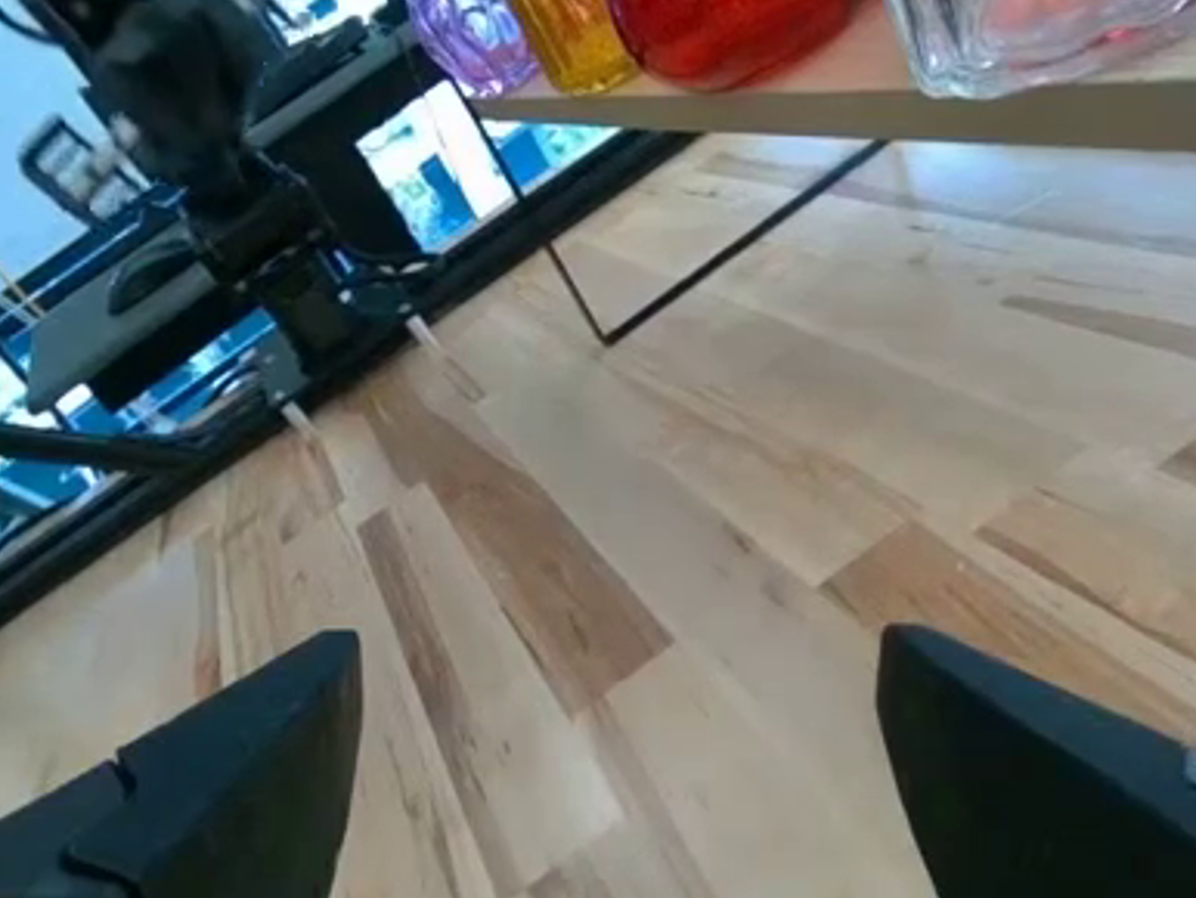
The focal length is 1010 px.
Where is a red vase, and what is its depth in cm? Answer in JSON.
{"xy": [729, 4], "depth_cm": 23.3}
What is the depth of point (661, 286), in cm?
56.8
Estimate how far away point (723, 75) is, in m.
0.24
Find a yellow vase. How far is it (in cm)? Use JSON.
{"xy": [577, 44], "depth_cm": 32.2}
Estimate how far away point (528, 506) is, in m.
0.46
